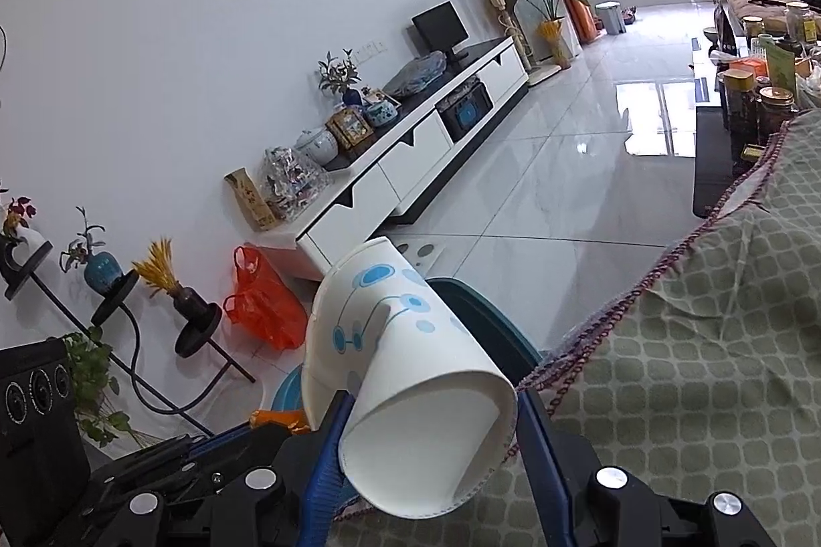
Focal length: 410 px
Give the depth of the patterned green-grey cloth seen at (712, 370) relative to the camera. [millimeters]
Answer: 112 mm
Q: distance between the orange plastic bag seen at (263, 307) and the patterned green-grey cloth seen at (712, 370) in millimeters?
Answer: 1410 mm
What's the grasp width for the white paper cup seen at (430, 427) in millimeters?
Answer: 42 mm
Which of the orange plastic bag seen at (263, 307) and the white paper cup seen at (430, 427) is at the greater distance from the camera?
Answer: the orange plastic bag
